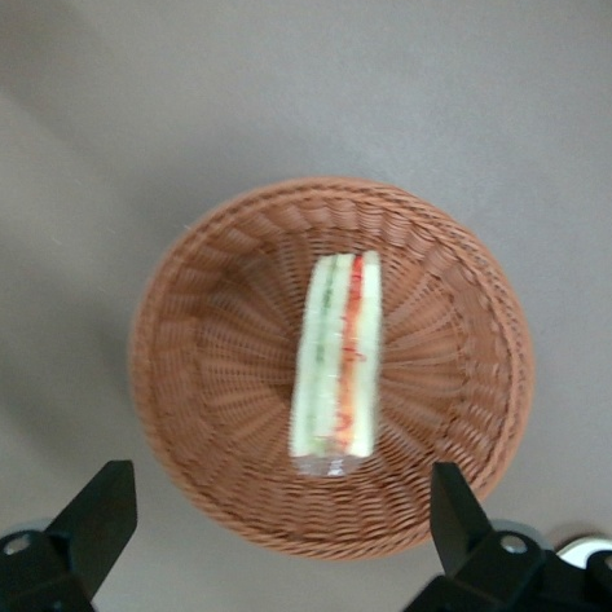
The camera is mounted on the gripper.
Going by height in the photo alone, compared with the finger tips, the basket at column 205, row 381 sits higher.
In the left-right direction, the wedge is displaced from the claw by 1 inch to the right.
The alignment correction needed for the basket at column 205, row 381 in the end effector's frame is 3 inches to the left and 2 inches down.
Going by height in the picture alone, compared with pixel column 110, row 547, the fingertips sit higher.
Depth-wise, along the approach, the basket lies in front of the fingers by 10 inches.
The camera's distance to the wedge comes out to 12 inches.
